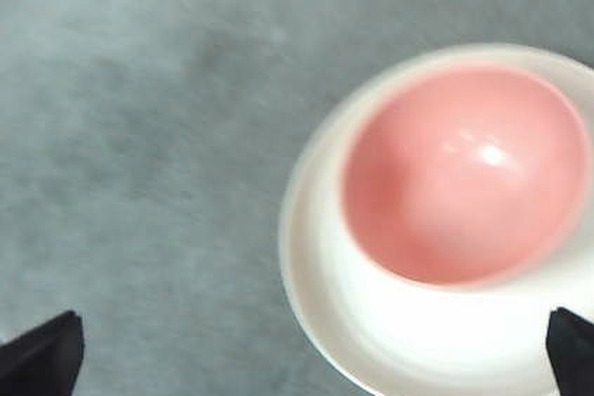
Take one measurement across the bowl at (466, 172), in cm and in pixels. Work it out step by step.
Physical size ≈ 12.2 cm
Edge pixels: (341, 175), (590, 175)
Size in pixels = 590 - 341 = 249 px
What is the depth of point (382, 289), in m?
0.35
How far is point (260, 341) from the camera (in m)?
0.38
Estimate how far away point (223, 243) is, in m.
0.42
